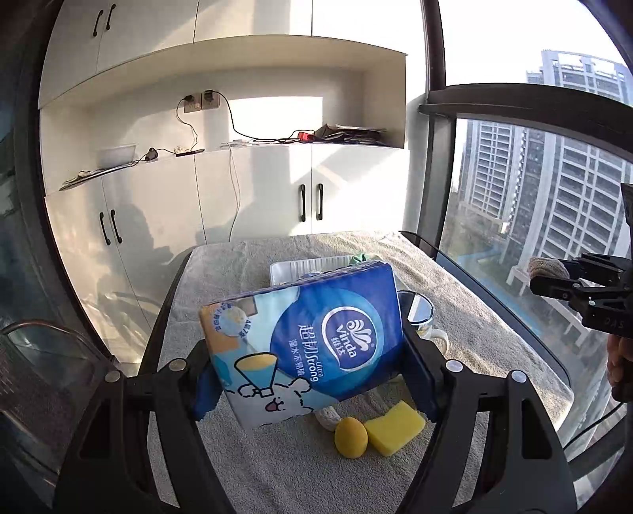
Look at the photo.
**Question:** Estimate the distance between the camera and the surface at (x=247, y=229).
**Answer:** around 82.0 cm

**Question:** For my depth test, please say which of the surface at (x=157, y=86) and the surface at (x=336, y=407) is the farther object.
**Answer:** the surface at (x=157, y=86)

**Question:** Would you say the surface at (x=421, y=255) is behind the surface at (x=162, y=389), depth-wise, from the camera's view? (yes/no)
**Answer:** yes

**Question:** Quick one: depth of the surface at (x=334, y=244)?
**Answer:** around 73.5 cm

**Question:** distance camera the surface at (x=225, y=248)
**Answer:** around 70.1 cm

